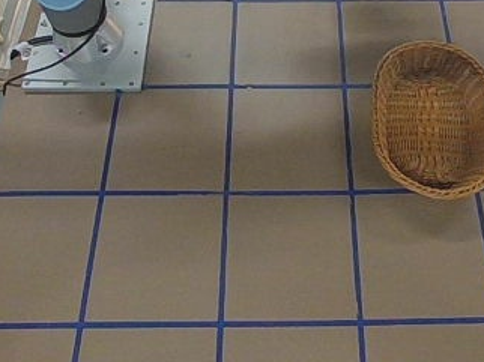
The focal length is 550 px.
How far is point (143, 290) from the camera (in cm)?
97.6
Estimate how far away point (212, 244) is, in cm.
101.4
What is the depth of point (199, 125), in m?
1.14
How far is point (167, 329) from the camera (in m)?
0.94
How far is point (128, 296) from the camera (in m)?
0.97
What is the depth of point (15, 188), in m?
1.07
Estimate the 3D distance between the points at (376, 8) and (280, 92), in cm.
31.7
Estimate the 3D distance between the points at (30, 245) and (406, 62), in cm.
81.5
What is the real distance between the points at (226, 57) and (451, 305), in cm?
66.9
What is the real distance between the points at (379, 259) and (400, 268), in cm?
4.0
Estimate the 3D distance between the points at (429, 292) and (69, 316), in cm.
62.2
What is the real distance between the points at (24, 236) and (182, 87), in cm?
41.6
